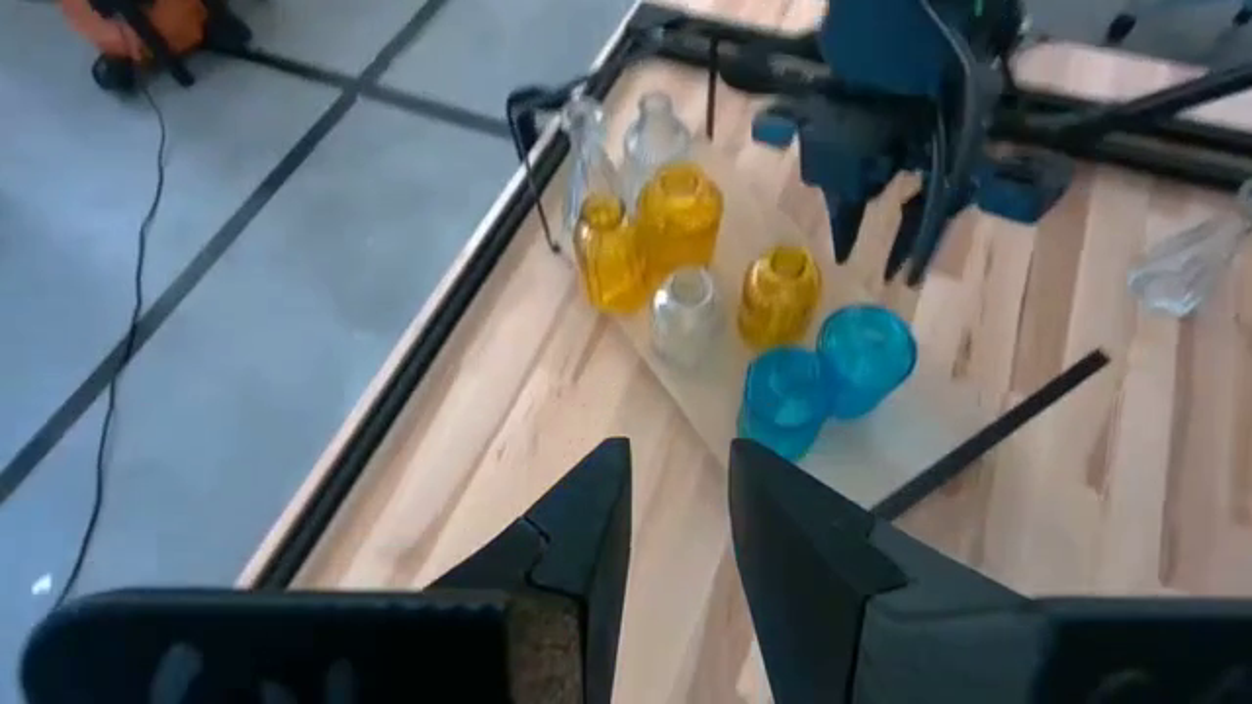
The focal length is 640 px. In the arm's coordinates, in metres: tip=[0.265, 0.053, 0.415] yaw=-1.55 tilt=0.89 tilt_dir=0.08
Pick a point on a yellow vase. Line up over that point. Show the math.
Yellow vase: pixel (779, 302)
Going straight down, the gripper lands at: (692, 673)
Offset right in the image ≈ 0.080 m
Offset up in the image ≈ 0.248 m
Image right, in the arm's axes = (cos(yaw), sin(yaw)) = (cos(-1.55), sin(-1.55)) = (0.021, -1.000)
Image up, in the arm's axes = (-sin(yaw), cos(yaw)) = (1.000, 0.021)
Move = offset right × image right + offset up × image up = 0.080 × (0.021, -1.000) + 0.248 × (1.000, 0.021) = (0.250, -0.075) m
Goal = tip + move = (0.265, 0.053) + (0.250, -0.075) = (0.515, -0.022) m
Distance to move = √(0.250² + (-0.075)²) = 0.261 m
Lined up before moving (within 0.02 m)? 0.261 ≥ 0.02, so no
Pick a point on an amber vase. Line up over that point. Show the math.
Amber vase: pixel (679, 198)
Going straight down, the gripper lands at: (692, 673)
Offset right in the image ≈ 0.008 m (measured in the arm's xy plane; from this camera angle, the point appears left of the landing spot)
Offset up in the image ≈ 0.328 m
Image right, in the arm's axes = (cos(yaw), sin(yaw)) = (cos(-1.55), sin(-1.55)) = (0.021, -1.000)
Image up, in the arm's axes = (-sin(yaw), cos(yaw)) = (1.000, 0.021)
Move = offset right × image right + offset up × image up = 0.008 × (0.021, -1.000) + 0.328 × (1.000, 0.021) = (0.328, -0.001) m
Goal = tip + move = (0.265, 0.053) + (0.328, -0.001) = (0.593, 0.052) m
Distance to move = √(0.328² + (-0.001)²) = 0.328 m
Lined up before moving (within 0.02 m)? 0.328 ≥ 0.02, so no
